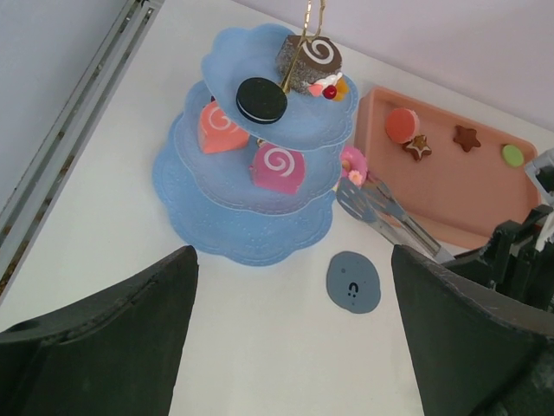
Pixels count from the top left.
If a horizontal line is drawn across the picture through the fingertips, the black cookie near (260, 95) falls above it.
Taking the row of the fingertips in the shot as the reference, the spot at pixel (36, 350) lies below it.
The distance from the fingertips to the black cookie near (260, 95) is 22.3 centimetres.
